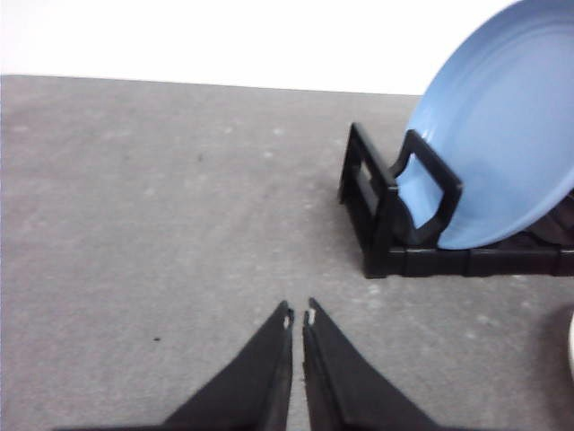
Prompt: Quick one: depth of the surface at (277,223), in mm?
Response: 367 millimeters

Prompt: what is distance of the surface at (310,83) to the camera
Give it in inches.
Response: 28.0 inches

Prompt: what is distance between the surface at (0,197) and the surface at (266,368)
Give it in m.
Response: 0.380 meters

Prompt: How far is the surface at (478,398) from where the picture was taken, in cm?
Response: 23.6 centimeters

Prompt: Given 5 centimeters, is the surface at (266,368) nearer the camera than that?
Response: no

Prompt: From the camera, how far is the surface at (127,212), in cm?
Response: 35.9 centimeters

